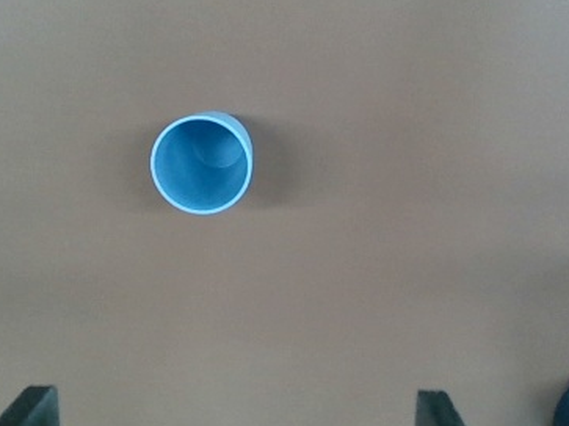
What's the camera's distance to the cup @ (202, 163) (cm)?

57.7 cm.

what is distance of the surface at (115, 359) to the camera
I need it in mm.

646 mm.

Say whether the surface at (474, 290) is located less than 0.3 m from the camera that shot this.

No.

